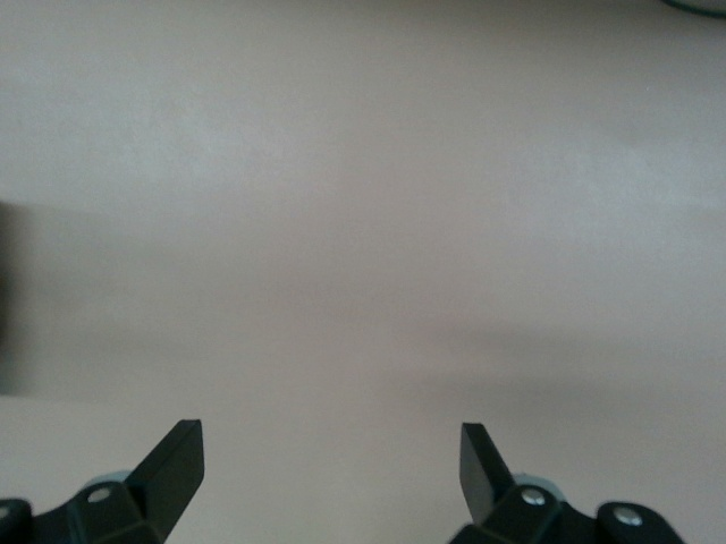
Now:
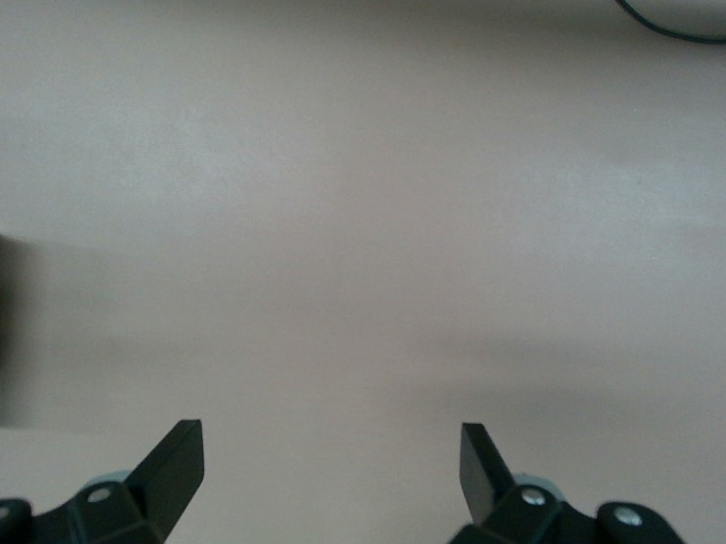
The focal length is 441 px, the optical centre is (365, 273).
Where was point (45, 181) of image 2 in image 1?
[43, 159]
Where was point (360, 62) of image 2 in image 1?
[364, 38]
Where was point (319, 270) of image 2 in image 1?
[321, 251]
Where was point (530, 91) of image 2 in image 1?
[539, 68]
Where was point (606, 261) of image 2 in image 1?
[614, 244]
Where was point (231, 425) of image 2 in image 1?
[232, 407]
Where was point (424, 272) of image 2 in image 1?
[429, 254]
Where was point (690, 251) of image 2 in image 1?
[700, 235]
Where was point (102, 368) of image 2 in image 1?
[102, 349]
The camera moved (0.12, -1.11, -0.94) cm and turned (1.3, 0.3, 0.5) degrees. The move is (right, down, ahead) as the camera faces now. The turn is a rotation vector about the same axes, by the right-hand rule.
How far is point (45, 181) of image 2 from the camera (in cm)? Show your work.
Same point in image 1: (43, 159)
Lens distortion: small
Without the rotation = (43, 159) rotated by (-1.3, -0.3, -0.5) degrees = (40, 172)
Shift in y = 172 - 181 = -9 px, too small to triangulate
Depth by eye ~ 55.2 cm
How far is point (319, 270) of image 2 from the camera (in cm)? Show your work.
Same point in image 1: (321, 251)
Lens distortion: small
Without the rotation = (321, 251) rotated by (-1.3, -0.3, -0.5) degrees = (319, 261)
Shift in y = 261 - 270 = -9 px, too small to triangulate
Depth by eye ~ 56.7 cm
